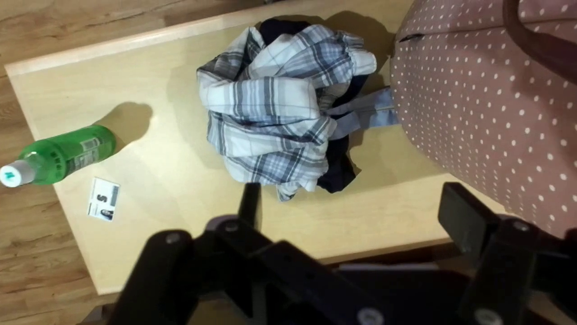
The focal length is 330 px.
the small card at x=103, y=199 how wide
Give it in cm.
My estimate is 5.2 cm.
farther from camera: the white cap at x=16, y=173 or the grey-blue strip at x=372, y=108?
The grey-blue strip is deeper.
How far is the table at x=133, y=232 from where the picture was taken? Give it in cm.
Roughly 68.4 cm from the viewpoint.
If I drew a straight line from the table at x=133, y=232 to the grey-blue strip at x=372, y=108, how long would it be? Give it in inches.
Estimated: 21.2 in.
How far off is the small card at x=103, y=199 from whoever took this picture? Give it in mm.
It's 665 mm away.
